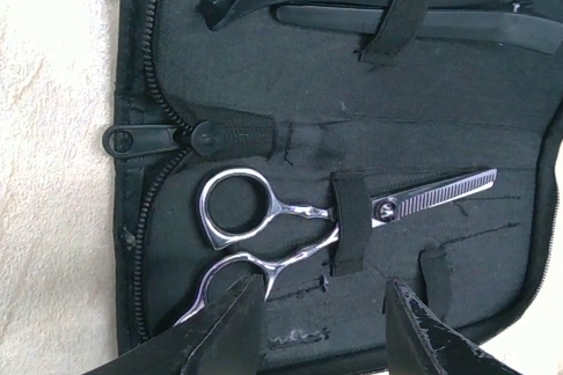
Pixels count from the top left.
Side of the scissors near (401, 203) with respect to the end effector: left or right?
That's right.

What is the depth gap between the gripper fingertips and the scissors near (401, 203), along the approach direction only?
Something like 6.0 cm.

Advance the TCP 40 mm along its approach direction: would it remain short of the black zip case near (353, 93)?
Yes.

